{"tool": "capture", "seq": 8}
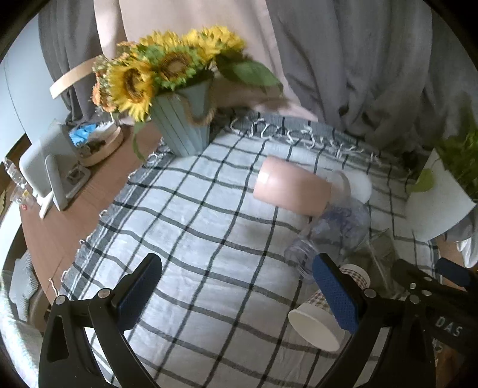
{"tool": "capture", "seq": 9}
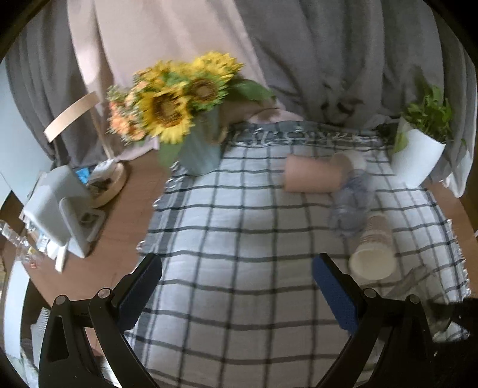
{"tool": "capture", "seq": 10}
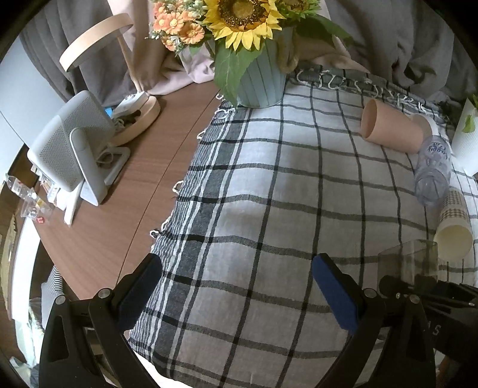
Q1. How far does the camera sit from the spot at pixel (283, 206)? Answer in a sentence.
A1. The depth is 211mm.

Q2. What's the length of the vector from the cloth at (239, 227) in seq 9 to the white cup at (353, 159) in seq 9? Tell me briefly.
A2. Around 261mm, point to point.

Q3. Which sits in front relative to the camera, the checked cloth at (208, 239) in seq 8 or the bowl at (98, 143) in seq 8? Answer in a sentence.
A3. The checked cloth is the nearer one.

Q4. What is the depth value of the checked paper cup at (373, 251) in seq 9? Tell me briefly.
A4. About 186mm.

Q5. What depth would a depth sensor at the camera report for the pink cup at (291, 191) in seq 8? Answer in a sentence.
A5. The pink cup at (291, 191) in seq 8 sits about 248mm away.

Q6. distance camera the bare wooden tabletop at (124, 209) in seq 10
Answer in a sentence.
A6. It's 266mm away.

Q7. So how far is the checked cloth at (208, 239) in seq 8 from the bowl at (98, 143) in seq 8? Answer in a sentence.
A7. My estimate is 460mm.

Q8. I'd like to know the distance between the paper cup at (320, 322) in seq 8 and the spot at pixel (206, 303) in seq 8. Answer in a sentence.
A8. They're about 139mm apart.

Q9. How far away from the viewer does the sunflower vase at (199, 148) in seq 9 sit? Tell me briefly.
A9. 366mm from the camera.

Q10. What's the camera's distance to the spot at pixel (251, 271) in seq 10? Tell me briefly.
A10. Approximately 183mm.

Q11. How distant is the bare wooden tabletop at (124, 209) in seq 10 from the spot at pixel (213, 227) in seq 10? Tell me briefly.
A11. Around 169mm.

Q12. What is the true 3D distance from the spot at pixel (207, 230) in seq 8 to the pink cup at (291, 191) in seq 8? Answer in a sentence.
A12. The distance is about 135mm.

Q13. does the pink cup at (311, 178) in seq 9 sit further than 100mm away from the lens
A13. yes

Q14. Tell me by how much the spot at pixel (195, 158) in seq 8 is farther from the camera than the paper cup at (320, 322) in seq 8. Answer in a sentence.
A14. It's 248mm deeper.

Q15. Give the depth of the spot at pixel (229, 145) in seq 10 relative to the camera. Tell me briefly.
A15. Estimated at 276mm.

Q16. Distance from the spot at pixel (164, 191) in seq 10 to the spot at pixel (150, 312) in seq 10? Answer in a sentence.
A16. I'd say 175mm.

